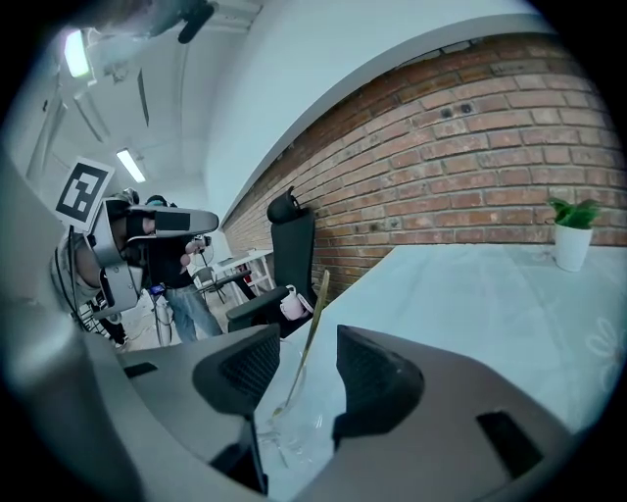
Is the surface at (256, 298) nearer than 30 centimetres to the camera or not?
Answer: nope
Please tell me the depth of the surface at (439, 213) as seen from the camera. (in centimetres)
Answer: It's 41.2 centimetres away.
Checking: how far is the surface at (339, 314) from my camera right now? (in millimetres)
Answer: The depth is 292 millimetres.
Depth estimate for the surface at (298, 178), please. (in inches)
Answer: I'd estimate 34.6 inches.
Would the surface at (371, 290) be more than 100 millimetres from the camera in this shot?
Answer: yep
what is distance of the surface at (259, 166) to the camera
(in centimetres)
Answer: 93.7 centimetres from the camera.
